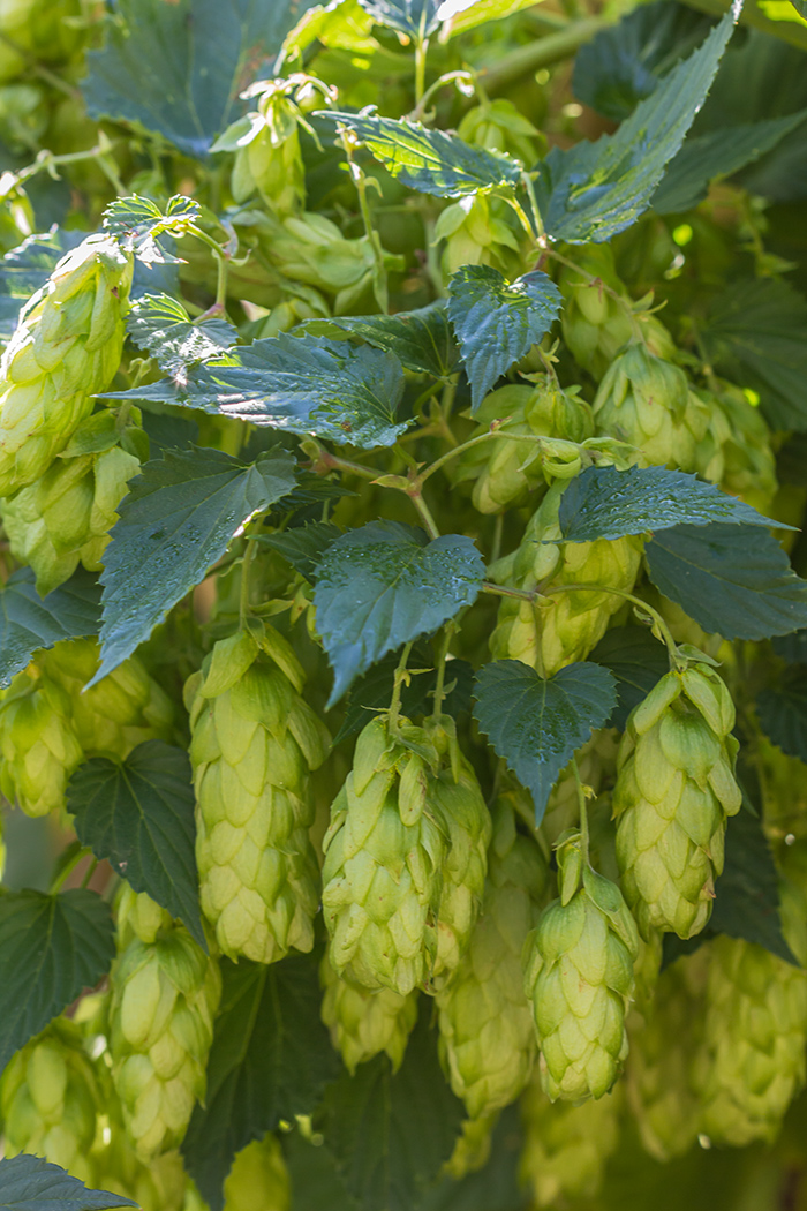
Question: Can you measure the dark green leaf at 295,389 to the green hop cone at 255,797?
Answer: about 8.1 centimetres

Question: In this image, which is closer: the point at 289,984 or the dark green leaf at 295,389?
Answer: the dark green leaf at 295,389

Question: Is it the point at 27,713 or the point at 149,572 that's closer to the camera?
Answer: the point at 149,572

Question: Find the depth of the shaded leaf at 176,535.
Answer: about 27.8 centimetres

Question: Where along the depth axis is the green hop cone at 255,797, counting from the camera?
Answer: about 29.1 centimetres

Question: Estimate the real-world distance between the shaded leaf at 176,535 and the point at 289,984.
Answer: about 13.5 centimetres

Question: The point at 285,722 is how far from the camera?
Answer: about 29.7 centimetres

